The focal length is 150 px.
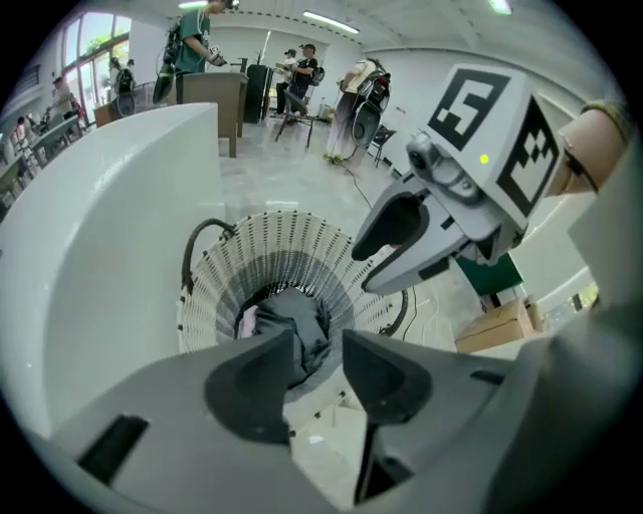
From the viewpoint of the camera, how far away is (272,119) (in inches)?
102.29

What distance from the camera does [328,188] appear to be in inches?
49.97

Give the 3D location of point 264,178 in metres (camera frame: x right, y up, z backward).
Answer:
(-0.450, 0.626, -1.113)

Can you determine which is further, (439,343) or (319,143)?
(319,143)

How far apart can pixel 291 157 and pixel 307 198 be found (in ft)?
2.626

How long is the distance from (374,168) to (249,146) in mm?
1782

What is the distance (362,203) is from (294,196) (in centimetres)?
59.9

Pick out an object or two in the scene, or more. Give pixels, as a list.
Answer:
- basket (240, 256)
- cloth (296, 320)

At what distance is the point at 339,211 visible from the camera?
3.627 feet

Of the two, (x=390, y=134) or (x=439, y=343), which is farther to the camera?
(x=390, y=134)

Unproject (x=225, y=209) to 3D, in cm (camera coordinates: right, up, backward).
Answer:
(-56.3, 27.2, -79.7)

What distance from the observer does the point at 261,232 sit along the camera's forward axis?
353 millimetres

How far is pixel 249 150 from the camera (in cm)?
137.8

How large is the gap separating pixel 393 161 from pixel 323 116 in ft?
10.130

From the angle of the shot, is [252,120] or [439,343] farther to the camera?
[252,120]

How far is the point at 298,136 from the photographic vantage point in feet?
6.917

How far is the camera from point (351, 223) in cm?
105.8

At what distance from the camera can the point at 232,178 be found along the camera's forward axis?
100.9 centimetres
